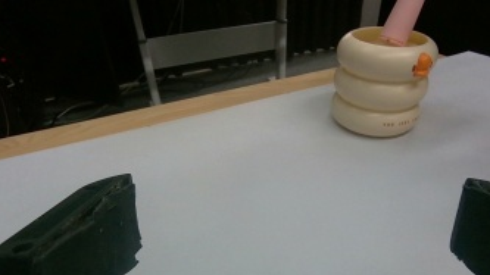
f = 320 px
Starting from the centre of the picture, which direction leads away from the pink handle, left or right?
left
Stitching this image onto the left end of a panorama, would the pink handle sit nearer the stitch line than the far edge?
yes
Suppose the image is mirrored so that its top and bottom trade places. Is the cup then on the right or left side?
right
If x were measured leftward from the right edge, which of the cup and the image centre would have the higher x, the object or the centre?
the centre
